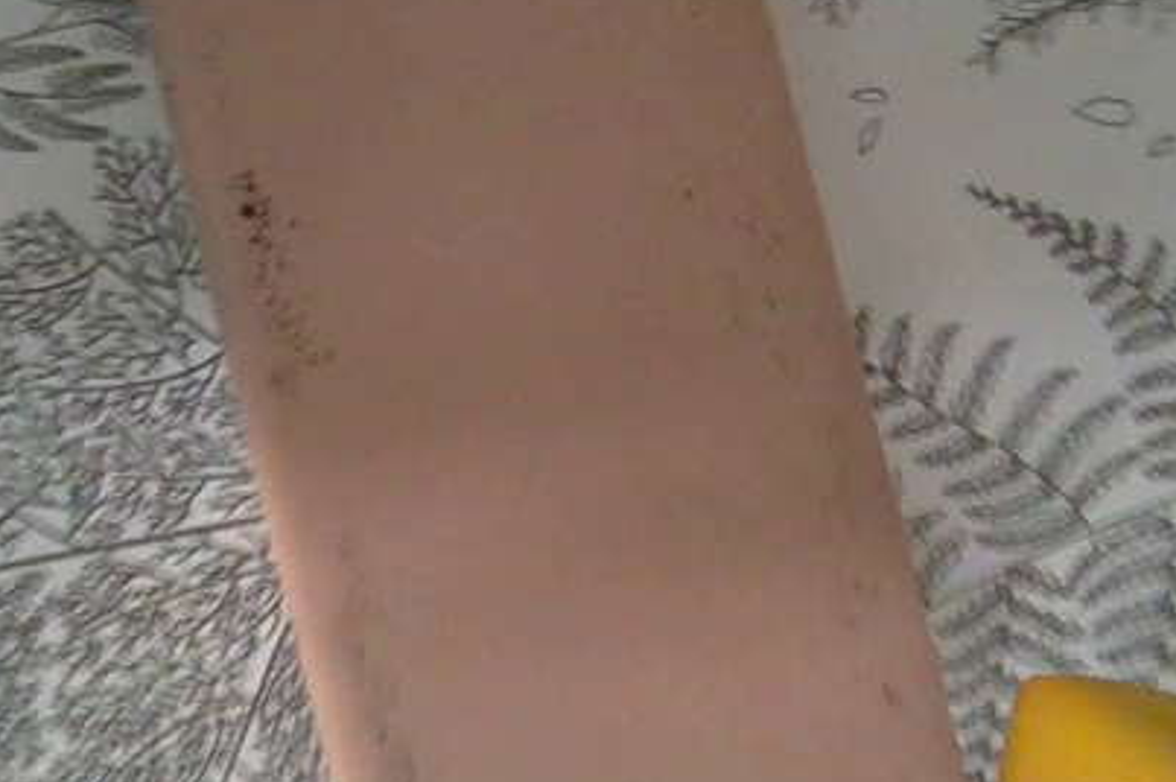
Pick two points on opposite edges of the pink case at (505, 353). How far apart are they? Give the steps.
Real span ≈ 6.7 cm
Opposite edges: (246, 418), (835, 271)
Span in pixels = √((835 − 246)² + (418 − 271)²) = 607 px
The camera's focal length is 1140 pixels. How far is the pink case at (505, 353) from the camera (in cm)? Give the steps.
Depth = focal length × real span / span in pixels = 1140 × 6.7 / 607 = 12.6 cm
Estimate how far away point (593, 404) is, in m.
0.123
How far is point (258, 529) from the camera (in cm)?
15.0
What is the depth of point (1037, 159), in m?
0.156
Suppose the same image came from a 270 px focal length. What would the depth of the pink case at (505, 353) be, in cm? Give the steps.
Depth = focal length × real span / span in pixels = 270 × 6.7 / 607 = 3.0 cm
